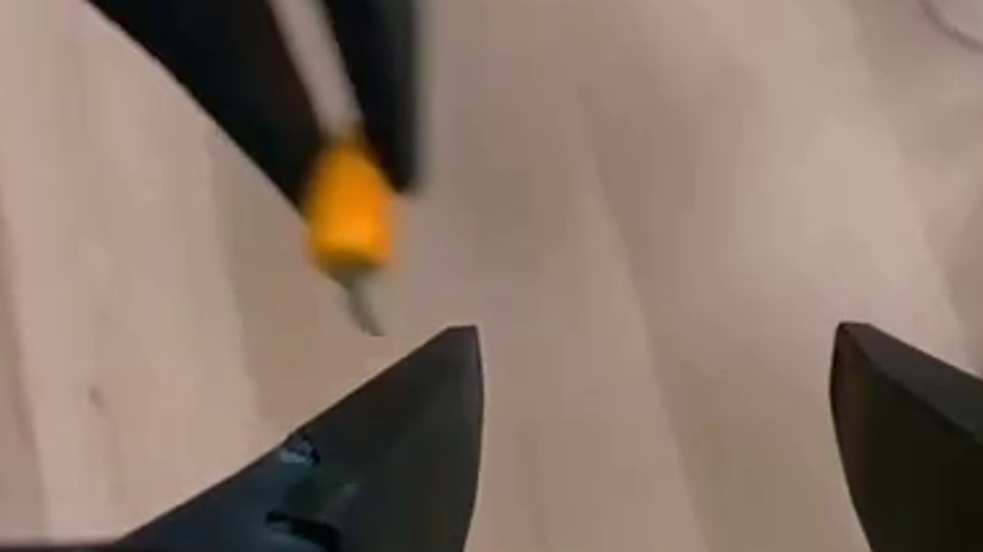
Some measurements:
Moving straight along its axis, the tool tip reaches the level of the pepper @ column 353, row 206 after 4.5 cm.
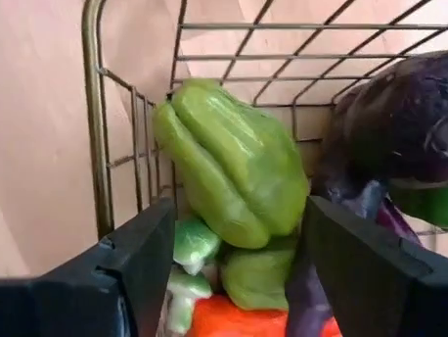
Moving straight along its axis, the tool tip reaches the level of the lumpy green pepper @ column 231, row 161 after 4.7 cm.
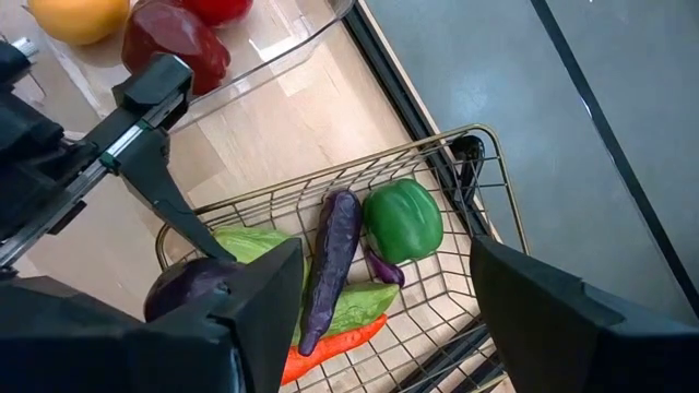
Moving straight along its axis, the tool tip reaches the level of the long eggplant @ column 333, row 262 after 20.1 cm.
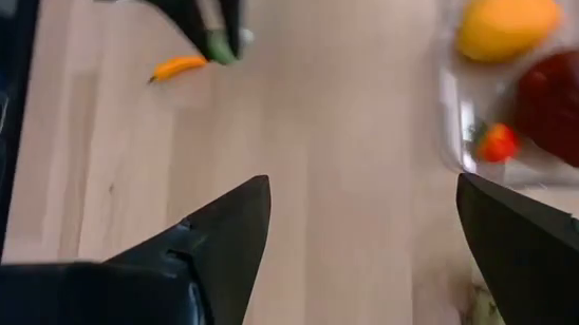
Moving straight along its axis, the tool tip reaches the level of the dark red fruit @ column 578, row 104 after 11.7 cm.
